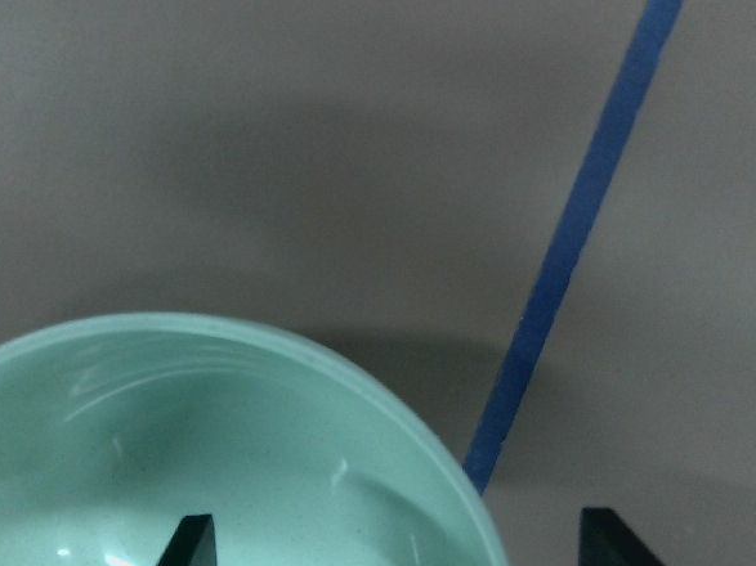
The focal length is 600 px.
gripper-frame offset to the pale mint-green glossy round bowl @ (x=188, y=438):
2.4 inches left, 0.6 inches up and 0.9 inches forward
